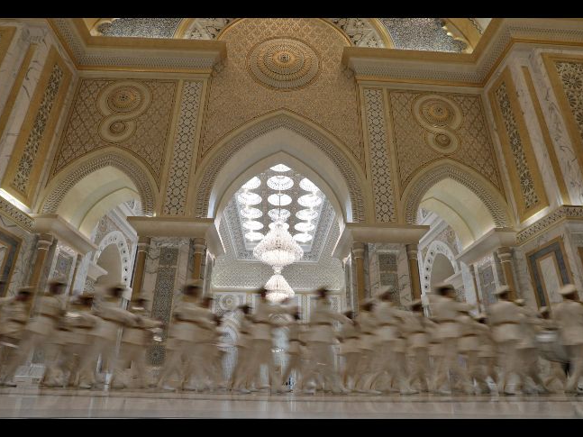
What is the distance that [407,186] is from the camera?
6762 mm

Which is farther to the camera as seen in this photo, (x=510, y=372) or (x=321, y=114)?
(x=321, y=114)

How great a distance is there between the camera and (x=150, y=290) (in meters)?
5.83

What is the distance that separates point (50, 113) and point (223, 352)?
4990 mm

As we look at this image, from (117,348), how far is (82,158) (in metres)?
3.95

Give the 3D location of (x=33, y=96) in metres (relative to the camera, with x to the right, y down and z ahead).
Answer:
(-3.84, -1.81, 6.13)

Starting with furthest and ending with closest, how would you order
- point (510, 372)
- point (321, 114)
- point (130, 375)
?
point (321, 114) → point (130, 375) → point (510, 372)

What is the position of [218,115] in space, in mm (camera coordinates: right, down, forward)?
(-1254, -1762, 7180)

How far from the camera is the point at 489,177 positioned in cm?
706

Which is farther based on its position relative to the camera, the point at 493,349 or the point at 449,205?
the point at 449,205

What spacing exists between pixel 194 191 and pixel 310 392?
3.66 m

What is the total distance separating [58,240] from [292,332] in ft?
14.1

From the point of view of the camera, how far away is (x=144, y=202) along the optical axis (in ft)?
21.0

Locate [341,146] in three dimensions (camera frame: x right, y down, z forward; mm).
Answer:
(838, -1204, 7068)

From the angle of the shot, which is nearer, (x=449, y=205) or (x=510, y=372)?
(x=510, y=372)

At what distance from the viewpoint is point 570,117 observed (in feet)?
20.9

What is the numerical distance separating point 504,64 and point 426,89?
126 cm

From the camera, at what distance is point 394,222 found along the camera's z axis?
647cm

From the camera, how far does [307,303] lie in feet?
44.2

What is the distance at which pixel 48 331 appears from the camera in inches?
136

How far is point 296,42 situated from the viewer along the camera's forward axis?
26.2ft

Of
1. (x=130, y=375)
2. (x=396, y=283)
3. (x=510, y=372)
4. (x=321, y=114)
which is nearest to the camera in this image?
(x=510, y=372)

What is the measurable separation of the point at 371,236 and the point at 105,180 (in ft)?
15.0
